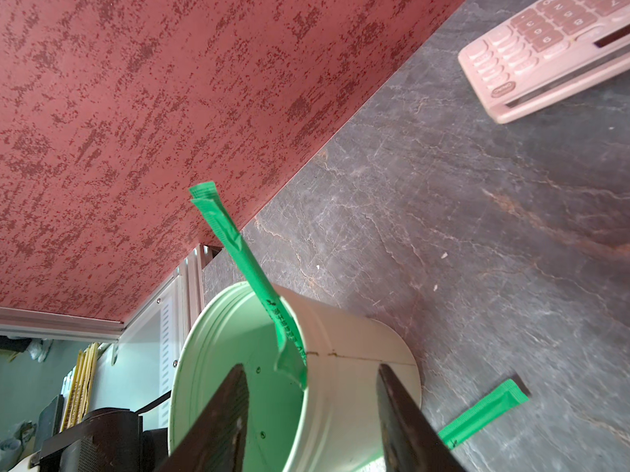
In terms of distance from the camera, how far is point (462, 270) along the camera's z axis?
9.15 inches

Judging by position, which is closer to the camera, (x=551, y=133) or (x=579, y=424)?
(x=579, y=424)

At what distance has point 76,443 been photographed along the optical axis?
244mm

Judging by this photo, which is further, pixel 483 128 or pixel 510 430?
pixel 483 128

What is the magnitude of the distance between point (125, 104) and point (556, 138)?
45.9 cm

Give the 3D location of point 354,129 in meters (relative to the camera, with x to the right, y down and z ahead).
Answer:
(0.055, -0.139, 0.370)

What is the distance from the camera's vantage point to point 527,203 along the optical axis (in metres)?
0.221

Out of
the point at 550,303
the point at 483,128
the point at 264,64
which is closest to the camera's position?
the point at 550,303

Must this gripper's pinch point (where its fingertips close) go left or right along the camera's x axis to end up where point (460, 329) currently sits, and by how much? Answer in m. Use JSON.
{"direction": "right", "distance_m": 0.119}

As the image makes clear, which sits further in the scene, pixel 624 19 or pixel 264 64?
pixel 264 64

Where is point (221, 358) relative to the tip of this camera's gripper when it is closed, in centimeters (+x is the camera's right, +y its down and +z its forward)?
(-6.6, 3.2, 9.3)

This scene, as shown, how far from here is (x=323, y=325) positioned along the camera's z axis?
13.7 centimetres

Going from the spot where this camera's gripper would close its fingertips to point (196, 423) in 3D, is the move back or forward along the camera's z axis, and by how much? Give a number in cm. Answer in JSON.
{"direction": "back", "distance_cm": 2.8}

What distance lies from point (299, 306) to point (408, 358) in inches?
5.26

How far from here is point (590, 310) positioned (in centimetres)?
18.0

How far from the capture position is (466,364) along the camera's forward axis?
210 millimetres

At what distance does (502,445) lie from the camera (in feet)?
0.601

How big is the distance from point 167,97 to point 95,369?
608 millimetres

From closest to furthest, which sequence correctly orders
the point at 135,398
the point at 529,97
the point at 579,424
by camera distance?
the point at 579,424 < the point at 529,97 < the point at 135,398

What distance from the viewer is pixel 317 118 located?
43.6cm

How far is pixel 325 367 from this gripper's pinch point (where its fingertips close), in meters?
0.026

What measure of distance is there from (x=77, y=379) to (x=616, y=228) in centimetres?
89.1

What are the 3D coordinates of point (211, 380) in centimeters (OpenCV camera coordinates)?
(-7.1, 9.2, 18.2)

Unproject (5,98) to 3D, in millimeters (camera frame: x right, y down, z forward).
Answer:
(-340, -141, 285)

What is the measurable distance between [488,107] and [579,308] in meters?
0.165

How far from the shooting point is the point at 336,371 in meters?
0.126

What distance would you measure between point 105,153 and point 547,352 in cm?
51.0
